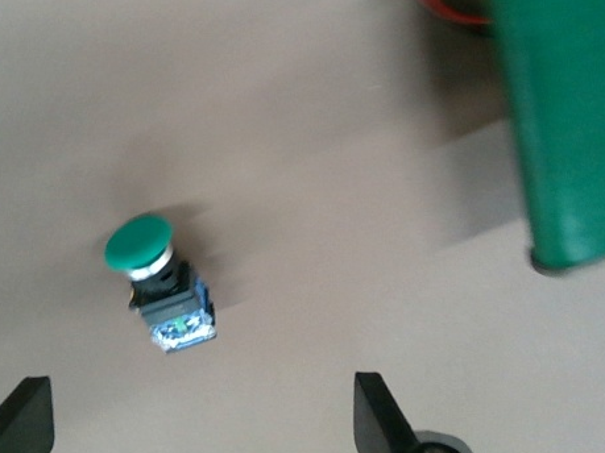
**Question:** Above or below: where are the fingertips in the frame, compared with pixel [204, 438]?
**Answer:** above

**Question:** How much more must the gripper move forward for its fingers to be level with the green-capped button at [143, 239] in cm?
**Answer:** approx. 10.9 cm

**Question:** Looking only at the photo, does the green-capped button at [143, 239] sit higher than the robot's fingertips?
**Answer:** yes

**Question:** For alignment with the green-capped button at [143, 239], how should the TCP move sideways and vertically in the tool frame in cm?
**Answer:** left 4.1 cm, up 2.8 cm

